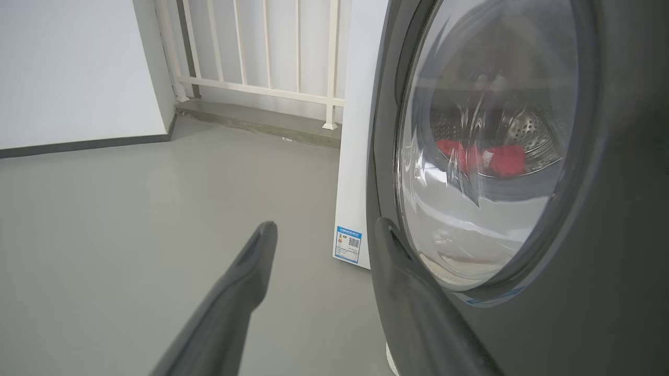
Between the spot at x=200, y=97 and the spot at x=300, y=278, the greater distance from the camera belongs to the spot at x=200, y=97.
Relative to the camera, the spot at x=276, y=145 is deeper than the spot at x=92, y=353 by 89cm.
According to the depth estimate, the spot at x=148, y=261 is 66cm from the camera.
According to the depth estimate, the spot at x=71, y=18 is 99cm from the camera.
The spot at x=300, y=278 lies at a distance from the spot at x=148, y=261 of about 40cm.
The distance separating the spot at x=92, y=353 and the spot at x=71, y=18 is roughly 129cm.
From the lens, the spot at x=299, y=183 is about 103cm away.
